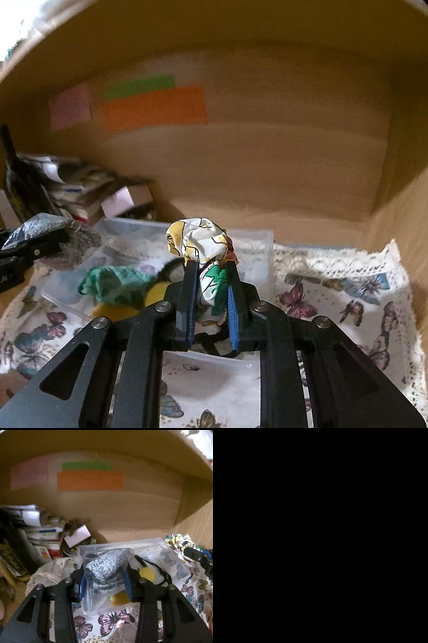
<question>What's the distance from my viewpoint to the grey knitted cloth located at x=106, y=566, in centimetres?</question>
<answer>Roughly 9.9 cm.</answer>
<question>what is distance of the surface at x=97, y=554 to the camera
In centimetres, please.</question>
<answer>Roughly 11.3 cm.</answer>
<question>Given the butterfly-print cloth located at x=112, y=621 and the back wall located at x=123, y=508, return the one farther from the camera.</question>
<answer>The back wall.</answer>
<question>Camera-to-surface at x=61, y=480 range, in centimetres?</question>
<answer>Roughly 24.2 cm.</answer>
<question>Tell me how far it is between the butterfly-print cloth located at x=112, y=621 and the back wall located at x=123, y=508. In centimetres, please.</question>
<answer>Roughly 33.7 cm.</answer>
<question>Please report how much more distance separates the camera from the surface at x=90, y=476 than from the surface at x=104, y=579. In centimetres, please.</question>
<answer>Roughly 16.2 cm.</answer>
